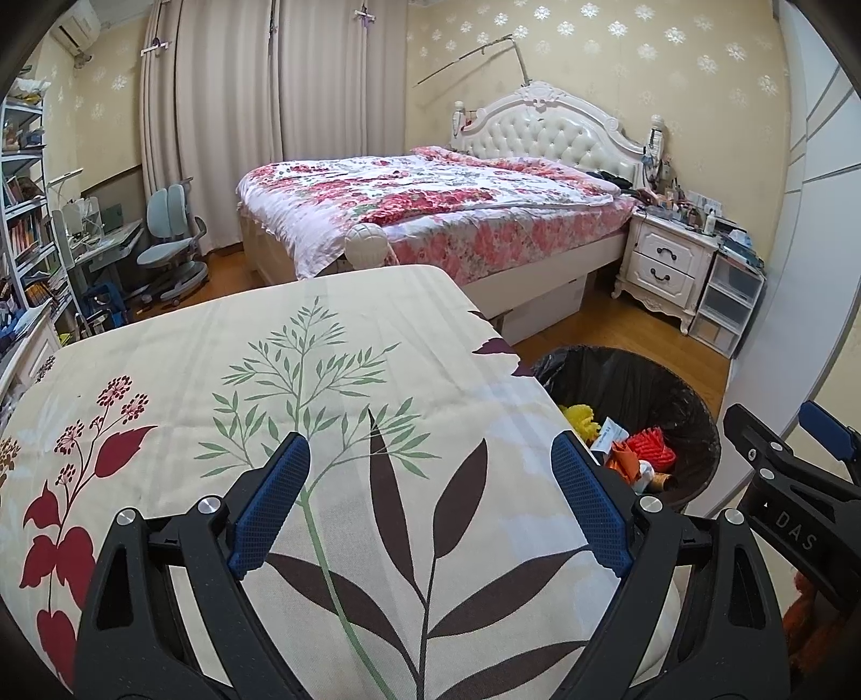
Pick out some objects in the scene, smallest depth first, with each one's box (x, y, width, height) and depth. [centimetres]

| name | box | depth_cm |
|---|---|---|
| red yarn bundle | [625, 428, 51, 45] | 35.7 |
| yellow yarn bundle | [559, 404, 42, 41] | 37.6 |
| black trash bin | [533, 346, 188, 164] | 41.4 |
| white storage box | [501, 276, 86, 69] | 135.6 |
| white nightstand | [612, 212, 105, 123] | 144.8 |
| blue-gray desk chair | [137, 184, 71, 122] | 166.8 |

